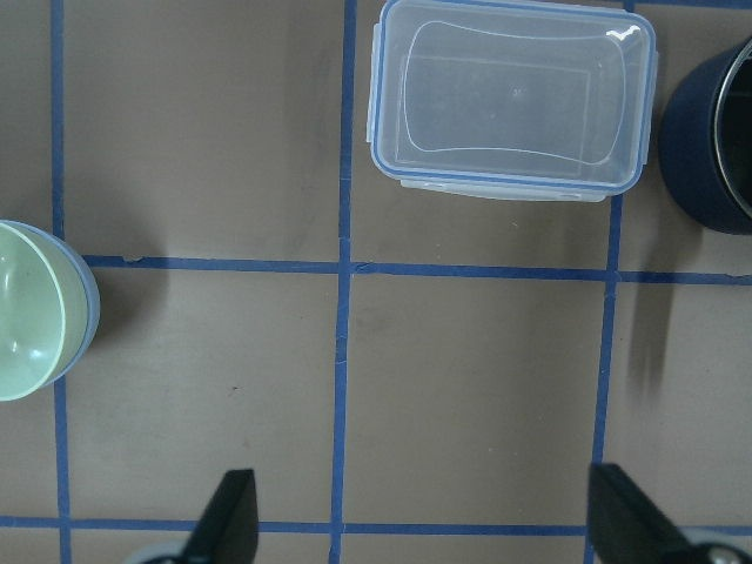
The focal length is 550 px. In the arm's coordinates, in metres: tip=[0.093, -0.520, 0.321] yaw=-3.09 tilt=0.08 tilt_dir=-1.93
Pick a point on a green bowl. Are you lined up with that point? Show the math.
Green bowl: at (42, 294)
Where the gripper would land: (381, 334)
Gap right in the image ≈ -0.284 m
Gap up in the image ≈ 0.043 m
Image right, in the arm's axes = (cos(yaw), sin(yaw)) = (cos(-3.09), sin(-3.09)) = (-0.999, -0.052)
Image up, in the arm's axes = (-sin(yaw), cos(yaw)) = (0.052, -0.999)
Move = gap right * image right + gap up * image up = -0.284 * (-0.999, -0.052) + 0.043 * (0.052, -0.999) = (0.286, -0.028) m
New position = tip + move = (0.093, -0.520) + (0.286, -0.028) = (0.379, -0.548) m
Length of the move = sqrt(0.286^2 + (-0.028)^2) = 0.287 m
Lined up (within 0.02 m)? 0.287 >= 0.02, so no
